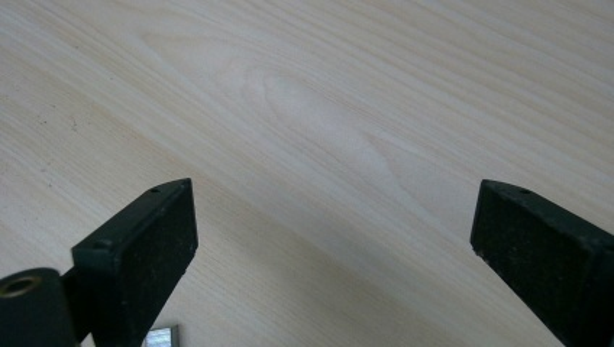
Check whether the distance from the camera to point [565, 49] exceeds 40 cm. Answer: no
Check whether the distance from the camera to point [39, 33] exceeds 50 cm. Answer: no
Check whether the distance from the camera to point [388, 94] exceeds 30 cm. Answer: no
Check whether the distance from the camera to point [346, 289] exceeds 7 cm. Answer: yes
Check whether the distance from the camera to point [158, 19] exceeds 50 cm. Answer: no
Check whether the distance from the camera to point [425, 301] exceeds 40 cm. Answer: no
